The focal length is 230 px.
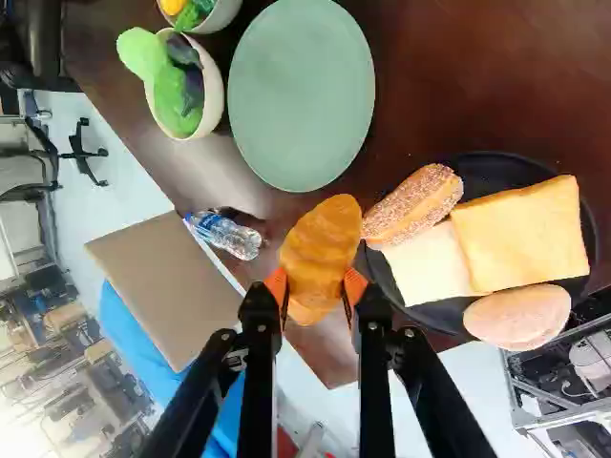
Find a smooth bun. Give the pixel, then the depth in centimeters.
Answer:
(518,318), 25.3 centimeters

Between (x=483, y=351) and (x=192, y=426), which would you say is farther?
(x=483, y=351)

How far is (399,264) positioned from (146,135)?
630mm

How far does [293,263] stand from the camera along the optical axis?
0.168 meters

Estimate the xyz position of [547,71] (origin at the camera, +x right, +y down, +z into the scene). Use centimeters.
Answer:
(23.3, -17.0, 22.4)

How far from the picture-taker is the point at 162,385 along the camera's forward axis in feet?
6.086

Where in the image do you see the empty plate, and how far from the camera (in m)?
(301, 93), 0.342 m

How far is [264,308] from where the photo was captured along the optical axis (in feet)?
0.441

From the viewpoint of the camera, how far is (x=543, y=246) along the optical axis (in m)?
0.243

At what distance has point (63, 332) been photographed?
415.9 centimetres

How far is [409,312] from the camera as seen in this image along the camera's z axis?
1.174ft

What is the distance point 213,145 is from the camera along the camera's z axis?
0.456m

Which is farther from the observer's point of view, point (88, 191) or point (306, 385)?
point (88, 191)

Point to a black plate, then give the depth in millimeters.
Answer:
(487,164), 264 millimeters

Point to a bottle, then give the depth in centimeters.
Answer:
(224, 235), 45.5 centimeters

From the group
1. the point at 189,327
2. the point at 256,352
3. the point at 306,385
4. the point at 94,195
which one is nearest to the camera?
the point at 256,352

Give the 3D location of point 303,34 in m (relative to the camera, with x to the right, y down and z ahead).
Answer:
(-0.017, -0.281, 0.312)

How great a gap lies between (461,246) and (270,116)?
340mm

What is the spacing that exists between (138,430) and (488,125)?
22.389ft

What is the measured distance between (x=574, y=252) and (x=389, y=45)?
311 millimetres

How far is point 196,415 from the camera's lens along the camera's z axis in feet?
0.297

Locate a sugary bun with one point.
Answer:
(416, 202)

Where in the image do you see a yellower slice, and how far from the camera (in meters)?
(521,235), 0.247 meters
